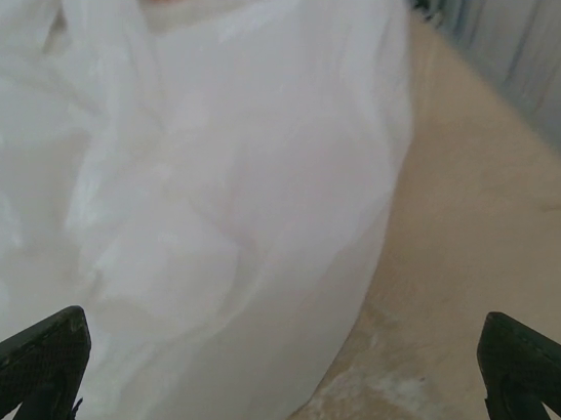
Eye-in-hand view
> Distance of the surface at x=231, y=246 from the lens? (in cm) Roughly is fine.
About 18 cm.
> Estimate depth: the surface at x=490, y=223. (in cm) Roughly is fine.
About 23 cm.
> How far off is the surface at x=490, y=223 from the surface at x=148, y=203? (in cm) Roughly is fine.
About 19 cm.
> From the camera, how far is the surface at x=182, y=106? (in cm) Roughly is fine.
About 28 cm.
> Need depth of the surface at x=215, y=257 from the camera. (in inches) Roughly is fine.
About 7 in.
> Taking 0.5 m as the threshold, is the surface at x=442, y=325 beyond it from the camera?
Nope.
